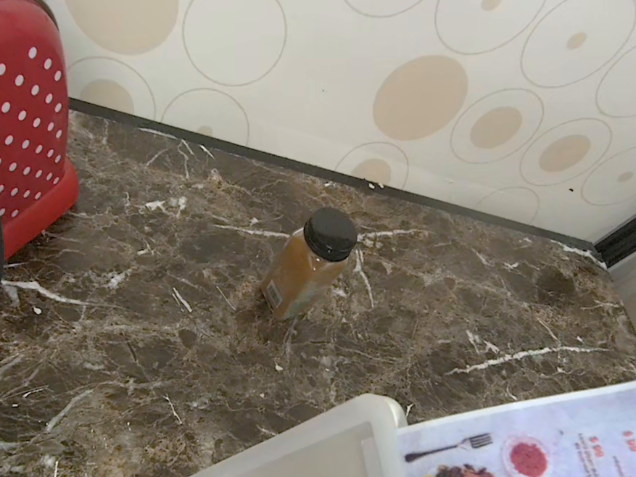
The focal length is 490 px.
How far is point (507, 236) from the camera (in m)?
0.662
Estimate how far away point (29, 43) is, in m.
0.282
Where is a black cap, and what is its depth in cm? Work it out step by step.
Position in the image: (328, 230)
Endpoints: (308, 219), (352, 249)
Apparent span = sqrt((352 - 308)^2 + (249 - 219)^2) = 53 px
Physical span: about 4.1 cm
Depth = focal length * physical span / apparent span = 490 * 4.1 / 53 = 37.9 cm
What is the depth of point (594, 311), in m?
0.651
